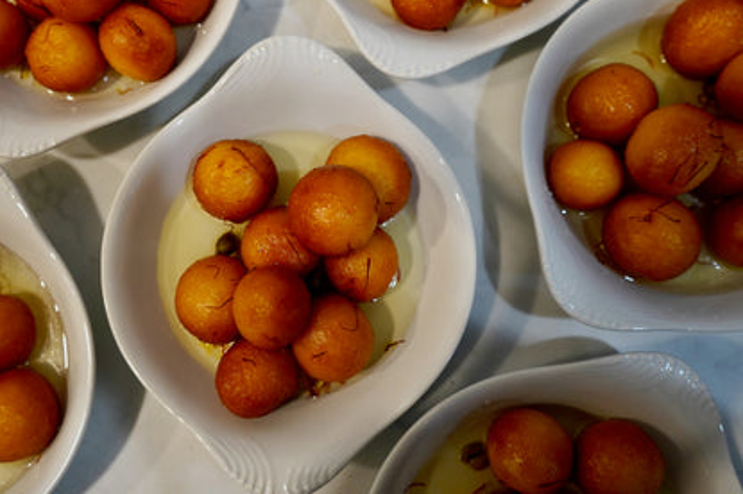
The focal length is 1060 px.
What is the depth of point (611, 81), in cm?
41.1
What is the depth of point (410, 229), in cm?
43.1
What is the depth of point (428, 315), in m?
0.417
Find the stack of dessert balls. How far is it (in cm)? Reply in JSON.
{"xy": [294, 267], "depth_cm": 40.2}
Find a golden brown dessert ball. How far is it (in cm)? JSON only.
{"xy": [650, 237], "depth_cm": 39.7}
